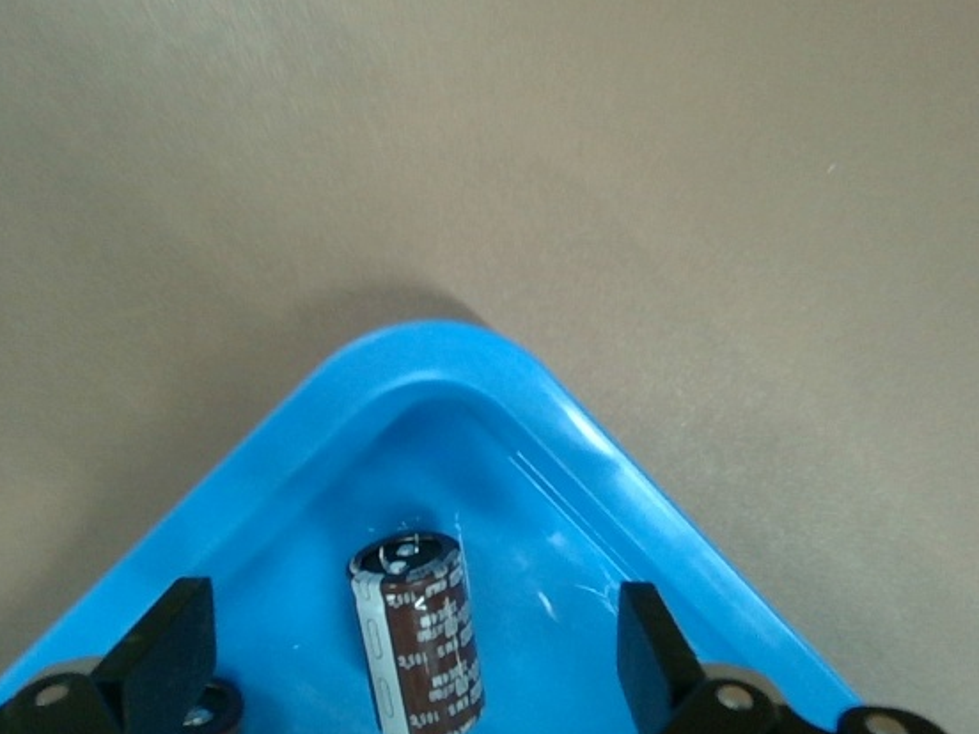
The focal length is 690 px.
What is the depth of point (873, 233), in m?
0.18
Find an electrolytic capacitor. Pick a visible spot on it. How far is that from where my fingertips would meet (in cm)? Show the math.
Where the fingertips would meet: pixel (416, 618), depth: about 16.4 cm
Electrolytic capacitor: pixel (417, 637), depth: about 17.3 cm
Forward = object depth - fingertip depth = 17.3 - 16.4 = 0.9 cm
Right of the fingertips: about 0.0 cm
Down from the fingertips: about 0.8 cm
Straight-line distance = sqrt(forward^2 + right^2 + down^2) = sqrt(0.9^2 + 0.0^2 + 0.8^2) = 1.2 cm
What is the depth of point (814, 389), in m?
0.19
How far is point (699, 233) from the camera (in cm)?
18.2
